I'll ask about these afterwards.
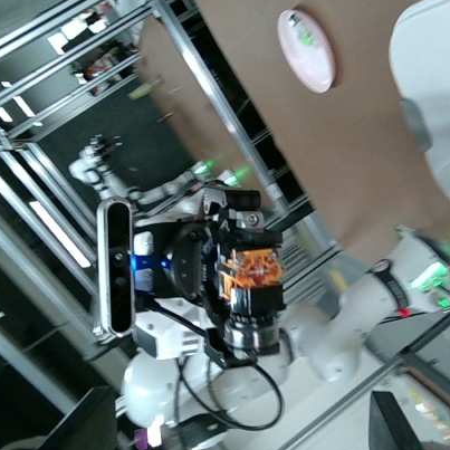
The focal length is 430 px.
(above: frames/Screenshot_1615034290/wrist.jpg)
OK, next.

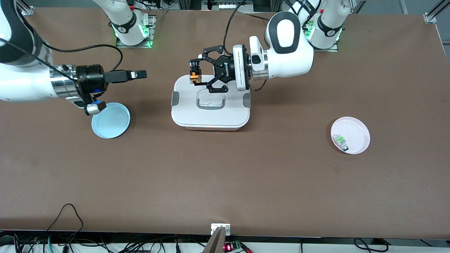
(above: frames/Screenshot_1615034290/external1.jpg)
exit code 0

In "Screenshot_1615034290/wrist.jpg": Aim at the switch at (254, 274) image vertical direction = Up.
